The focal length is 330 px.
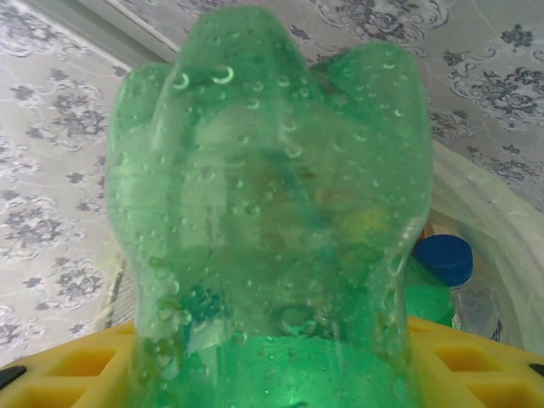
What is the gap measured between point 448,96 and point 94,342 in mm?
220

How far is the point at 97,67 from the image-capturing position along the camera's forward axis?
0.312 meters

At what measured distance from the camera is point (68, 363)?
69mm

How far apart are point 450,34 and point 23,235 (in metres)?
0.375

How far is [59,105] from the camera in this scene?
30.0cm

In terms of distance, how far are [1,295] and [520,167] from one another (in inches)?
18.78

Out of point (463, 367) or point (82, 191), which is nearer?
point (463, 367)

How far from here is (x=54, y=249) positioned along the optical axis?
34.0 cm

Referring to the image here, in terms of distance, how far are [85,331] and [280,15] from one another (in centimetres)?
40.7

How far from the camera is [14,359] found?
0.348m

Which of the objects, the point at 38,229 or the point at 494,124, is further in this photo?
the point at 38,229

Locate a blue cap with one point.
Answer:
[442,259]

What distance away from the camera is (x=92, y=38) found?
28.4cm

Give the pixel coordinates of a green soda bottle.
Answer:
(272, 204)

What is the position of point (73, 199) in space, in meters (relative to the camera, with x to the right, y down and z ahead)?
(-0.204, -0.005, 0.337)

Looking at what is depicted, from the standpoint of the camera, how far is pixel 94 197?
13.87 inches

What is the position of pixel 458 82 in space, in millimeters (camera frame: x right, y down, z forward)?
(104, -68, 184)

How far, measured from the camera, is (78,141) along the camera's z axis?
32.2 cm

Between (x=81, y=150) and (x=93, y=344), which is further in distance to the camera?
(x=81, y=150)
